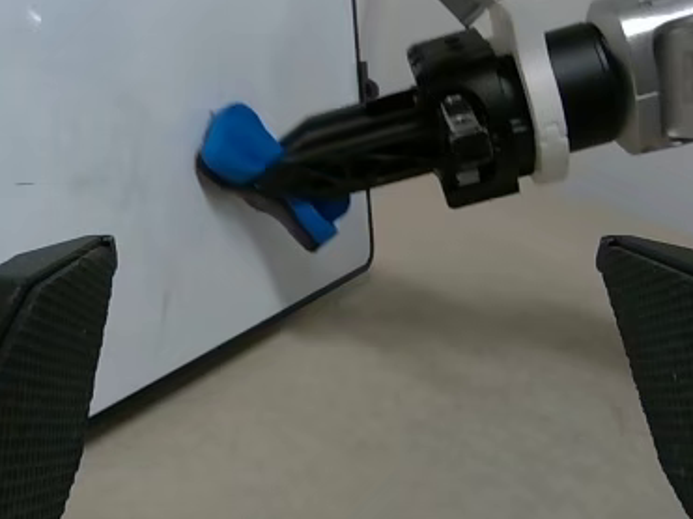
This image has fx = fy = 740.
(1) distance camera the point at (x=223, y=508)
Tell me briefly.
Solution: 23.3 centimetres or so.
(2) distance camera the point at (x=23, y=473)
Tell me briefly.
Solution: 7.0 centimetres or so.
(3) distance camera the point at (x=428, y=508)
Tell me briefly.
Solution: 25.5 centimetres or so.
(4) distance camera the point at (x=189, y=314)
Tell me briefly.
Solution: 28.3 centimetres or so.
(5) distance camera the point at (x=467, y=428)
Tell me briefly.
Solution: 30.8 centimetres or so.
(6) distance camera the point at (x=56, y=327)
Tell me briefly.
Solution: 7.8 centimetres or so.
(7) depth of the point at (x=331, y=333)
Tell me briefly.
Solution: Depth: 36.1 centimetres.
